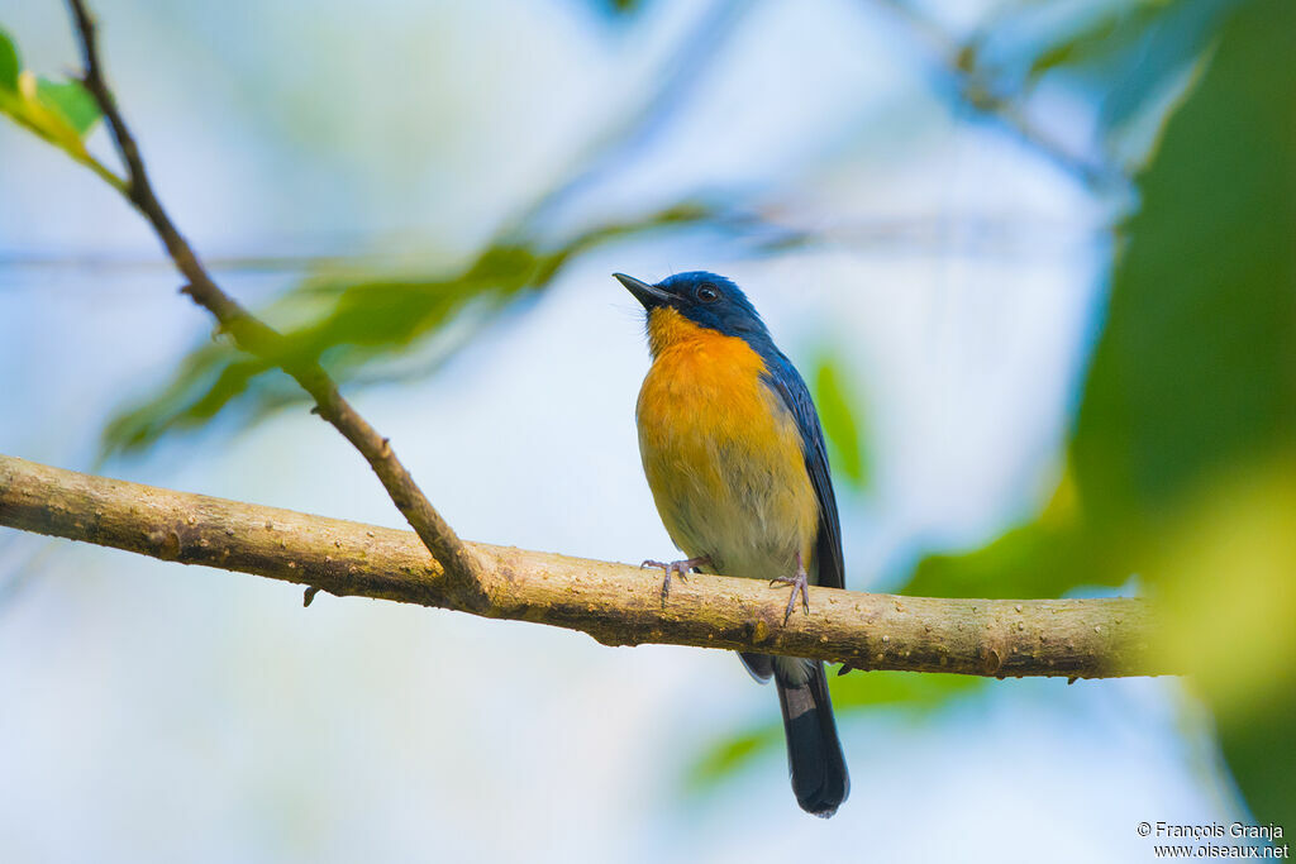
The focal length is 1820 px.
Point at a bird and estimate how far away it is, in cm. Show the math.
Location: (742, 485)
Opposite edges: (684, 275), (834, 811)
Size in pixels = √((834 − 684)² + (811 − 275)²) = 557 px
Physical size ≈ 12.8 cm
Depth = focal length × physical size ÷ size in pixels = 1820 × 12.8 ÷ 557 = 41.8 cm
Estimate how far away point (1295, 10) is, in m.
0.178
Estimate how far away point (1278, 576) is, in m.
0.174
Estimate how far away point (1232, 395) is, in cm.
17.6
